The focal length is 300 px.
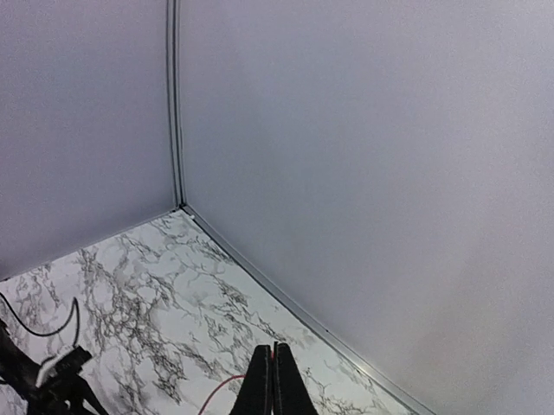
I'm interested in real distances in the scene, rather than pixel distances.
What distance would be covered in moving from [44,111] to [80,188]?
0.255m

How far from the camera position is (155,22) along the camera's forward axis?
26.64 inches

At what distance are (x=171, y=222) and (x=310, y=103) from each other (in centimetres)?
60.9

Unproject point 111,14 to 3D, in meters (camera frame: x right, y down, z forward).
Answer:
(-0.406, -0.489, 0.581)

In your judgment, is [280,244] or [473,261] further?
[280,244]

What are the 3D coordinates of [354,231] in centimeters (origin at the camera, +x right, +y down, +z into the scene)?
(14.2, 4.4, 48.8)

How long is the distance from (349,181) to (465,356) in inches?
14.04

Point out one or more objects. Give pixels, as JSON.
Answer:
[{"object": "thin reddish strand", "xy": [228, 380]}]

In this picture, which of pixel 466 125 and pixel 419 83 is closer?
pixel 466 125

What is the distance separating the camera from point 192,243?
0.831 metres

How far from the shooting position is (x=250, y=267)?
2.524 ft

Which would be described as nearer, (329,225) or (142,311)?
(329,225)

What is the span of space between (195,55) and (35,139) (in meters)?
0.474

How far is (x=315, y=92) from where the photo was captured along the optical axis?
45.7cm

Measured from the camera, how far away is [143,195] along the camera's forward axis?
36.17 inches

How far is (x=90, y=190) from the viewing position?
2.545 ft

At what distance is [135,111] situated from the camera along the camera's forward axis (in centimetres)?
77.1

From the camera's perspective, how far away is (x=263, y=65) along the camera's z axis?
0.522 m
